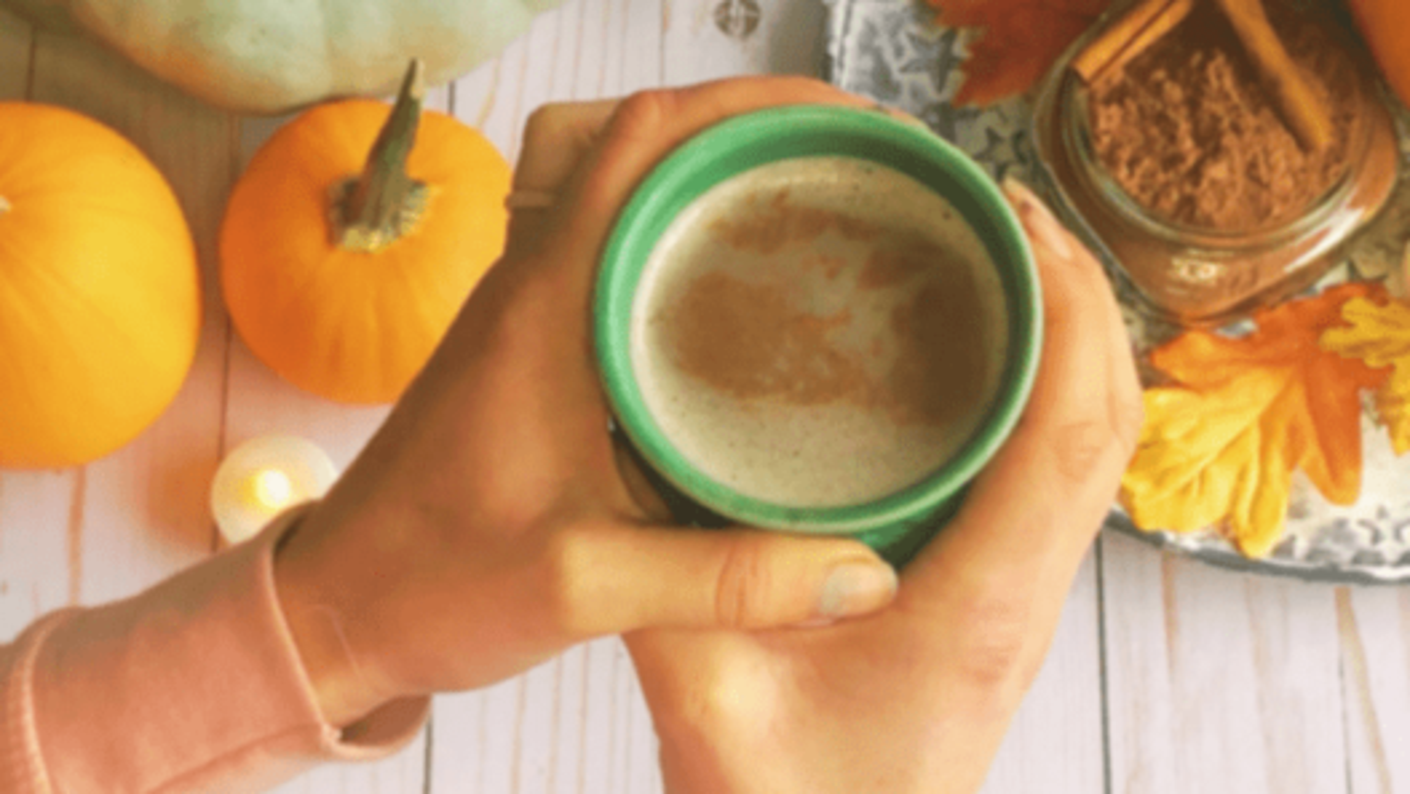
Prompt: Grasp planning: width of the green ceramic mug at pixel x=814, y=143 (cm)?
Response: My estimate is 9.2 cm.

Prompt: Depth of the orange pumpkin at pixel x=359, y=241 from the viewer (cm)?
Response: Looks like 54.3 cm.

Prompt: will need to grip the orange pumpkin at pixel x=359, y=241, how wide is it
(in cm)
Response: It measures about 8.9 cm.

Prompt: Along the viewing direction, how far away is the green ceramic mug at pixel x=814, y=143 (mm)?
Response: Somewhere near 398 mm.

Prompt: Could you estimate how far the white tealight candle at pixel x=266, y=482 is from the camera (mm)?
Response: Approximately 543 mm.

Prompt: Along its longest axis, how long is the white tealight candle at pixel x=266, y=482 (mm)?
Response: Roughly 37 mm at its longest.

